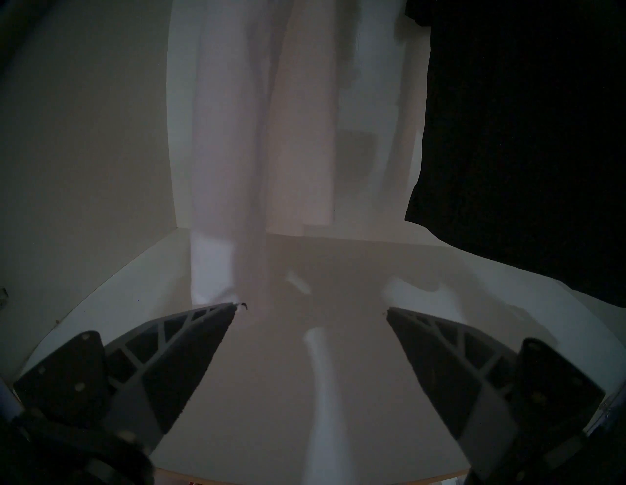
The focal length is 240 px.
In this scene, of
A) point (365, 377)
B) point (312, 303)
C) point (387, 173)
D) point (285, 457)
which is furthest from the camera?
point (387, 173)

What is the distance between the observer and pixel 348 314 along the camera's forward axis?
0.377 m

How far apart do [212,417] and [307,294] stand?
0.796ft

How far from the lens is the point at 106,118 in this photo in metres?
0.341

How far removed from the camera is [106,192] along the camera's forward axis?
37.7 cm

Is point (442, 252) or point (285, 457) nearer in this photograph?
point (285, 457)

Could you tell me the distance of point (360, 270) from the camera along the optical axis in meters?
0.514

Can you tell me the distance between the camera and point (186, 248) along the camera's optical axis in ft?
1.815

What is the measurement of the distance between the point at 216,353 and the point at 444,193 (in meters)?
0.391

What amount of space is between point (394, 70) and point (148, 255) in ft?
2.255

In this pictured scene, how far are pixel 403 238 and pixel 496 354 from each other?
609 millimetres

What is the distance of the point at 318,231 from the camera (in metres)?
0.633

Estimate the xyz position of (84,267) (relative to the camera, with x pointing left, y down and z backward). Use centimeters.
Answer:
(38.5, 4.0, -33.7)

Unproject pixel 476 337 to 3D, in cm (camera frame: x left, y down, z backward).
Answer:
(-5.5, 3.1, -7.2)

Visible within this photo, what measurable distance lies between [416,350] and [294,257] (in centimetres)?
46.5

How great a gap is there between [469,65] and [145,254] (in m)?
0.694

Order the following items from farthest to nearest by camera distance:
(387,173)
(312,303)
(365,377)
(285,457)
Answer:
(387,173) → (312,303) → (365,377) → (285,457)

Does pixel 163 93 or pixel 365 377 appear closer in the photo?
pixel 365 377

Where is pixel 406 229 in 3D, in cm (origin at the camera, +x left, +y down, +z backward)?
(-25.4, -3.9, -62.6)

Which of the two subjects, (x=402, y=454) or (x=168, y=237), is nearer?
(x=402, y=454)

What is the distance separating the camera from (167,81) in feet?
1.572

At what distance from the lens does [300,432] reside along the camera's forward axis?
0.206 metres

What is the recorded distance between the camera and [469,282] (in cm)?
48.9
